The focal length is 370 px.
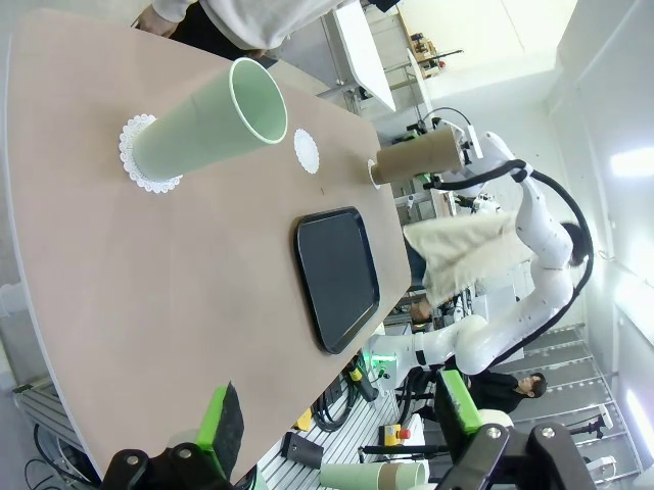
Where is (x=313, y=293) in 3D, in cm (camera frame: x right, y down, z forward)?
(-2.5, 8.0, 65.4)

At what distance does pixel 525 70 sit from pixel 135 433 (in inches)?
178.34

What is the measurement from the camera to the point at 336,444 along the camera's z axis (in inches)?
35.33

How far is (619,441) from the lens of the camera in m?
2.489

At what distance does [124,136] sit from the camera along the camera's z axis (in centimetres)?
34.9

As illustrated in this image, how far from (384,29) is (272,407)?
15.965 ft

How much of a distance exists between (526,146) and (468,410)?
18.339ft

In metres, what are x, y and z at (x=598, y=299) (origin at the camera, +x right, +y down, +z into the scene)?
(3.540, 0.669, 3.885)

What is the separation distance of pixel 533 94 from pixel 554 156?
3.291 feet

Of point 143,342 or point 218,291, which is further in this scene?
point 218,291

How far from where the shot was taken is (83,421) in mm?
250

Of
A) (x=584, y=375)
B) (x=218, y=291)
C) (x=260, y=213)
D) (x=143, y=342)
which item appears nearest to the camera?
(x=143, y=342)

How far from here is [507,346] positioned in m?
0.966

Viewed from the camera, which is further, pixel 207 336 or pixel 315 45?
pixel 315 45

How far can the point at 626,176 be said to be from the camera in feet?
8.569

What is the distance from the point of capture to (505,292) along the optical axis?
2.643 m

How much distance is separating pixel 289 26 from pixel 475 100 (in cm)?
410.7

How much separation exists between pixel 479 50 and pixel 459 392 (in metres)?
5.032

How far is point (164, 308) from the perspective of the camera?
14.49 inches

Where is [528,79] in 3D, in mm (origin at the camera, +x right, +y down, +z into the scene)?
(2360, -1984, 3565)

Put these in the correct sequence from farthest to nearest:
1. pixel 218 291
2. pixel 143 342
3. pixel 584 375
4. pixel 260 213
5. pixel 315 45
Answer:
pixel 584 375, pixel 315 45, pixel 260 213, pixel 218 291, pixel 143 342

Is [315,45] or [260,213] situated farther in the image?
[315,45]

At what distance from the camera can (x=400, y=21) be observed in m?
4.076
